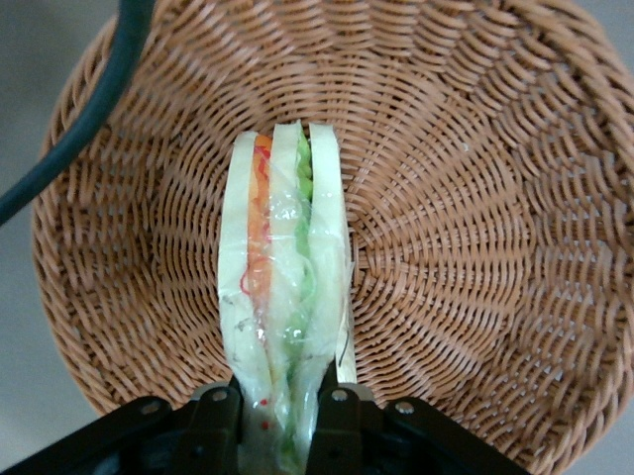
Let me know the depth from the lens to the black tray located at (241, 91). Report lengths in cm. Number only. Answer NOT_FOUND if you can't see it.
NOT_FOUND
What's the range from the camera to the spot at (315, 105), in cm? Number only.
20.0
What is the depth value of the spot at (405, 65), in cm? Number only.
19.3
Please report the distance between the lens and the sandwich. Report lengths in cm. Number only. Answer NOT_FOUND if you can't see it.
13.0
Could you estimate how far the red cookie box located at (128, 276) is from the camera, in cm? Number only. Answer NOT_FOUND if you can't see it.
NOT_FOUND
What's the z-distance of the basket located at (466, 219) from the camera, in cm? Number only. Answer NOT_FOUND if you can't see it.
20.0
